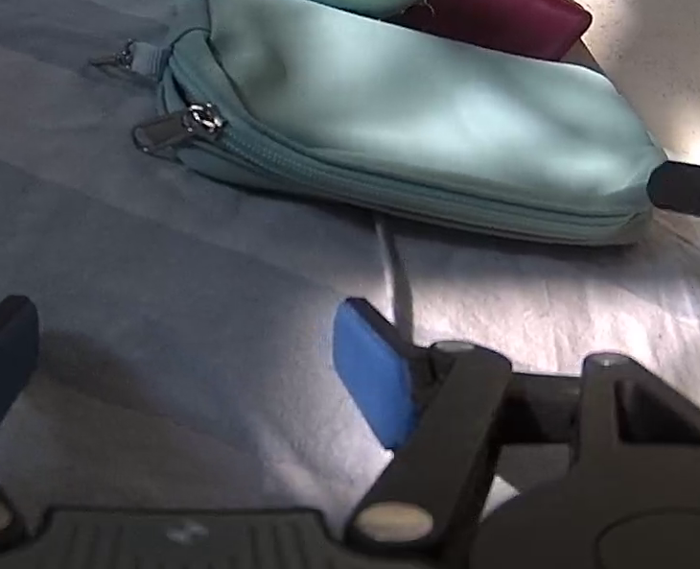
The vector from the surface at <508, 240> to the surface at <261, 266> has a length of 10.5 centimeters.
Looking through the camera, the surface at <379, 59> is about 26.8 centimeters away.
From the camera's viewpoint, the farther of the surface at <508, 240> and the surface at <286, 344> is the surface at <508, 240>.
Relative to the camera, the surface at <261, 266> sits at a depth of 20.3 centimeters.
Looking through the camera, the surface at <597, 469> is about 7.5 centimeters away.
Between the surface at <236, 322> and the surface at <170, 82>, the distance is 8.5 centimeters.
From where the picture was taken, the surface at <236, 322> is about 18.5 centimeters away.
